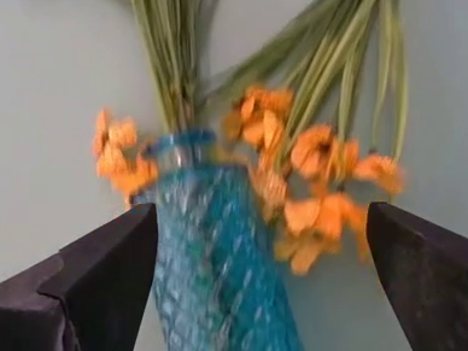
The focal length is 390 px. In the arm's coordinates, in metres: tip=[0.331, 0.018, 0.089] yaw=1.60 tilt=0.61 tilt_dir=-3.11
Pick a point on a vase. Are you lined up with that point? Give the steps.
Vase: at (218, 290)
Where the gripper would land if lowered vertically: (253, 234)
Offset right in the picture: about -0.015 m
Offset up in the picture: about -0.022 m
Picture right, in the arm's axes = (cos(yaw), sin(yaw)) = (cos(1.60), sin(1.60)) = (-0.029, 1.000)
Picture up, in the arm's axes = (-sin(yaw), cos(yaw)) = (-1.000, -0.029)
Move = offset right * picture right + offset up * picture up = -0.015 * (-0.029, 1.000) + (-0.022) * (-1.000, -0.029) = (0.022, -0.014) m
New position = tip + move = (0.331, 0.018) + (0.022, -0.014) = (0.353, 0.004) m
Length of the move = sqrt(0.022^2 + (-0.014)^2) = 0.026 m
Lined up (within 0.02 m)? 0.026 >= 0.02, so no
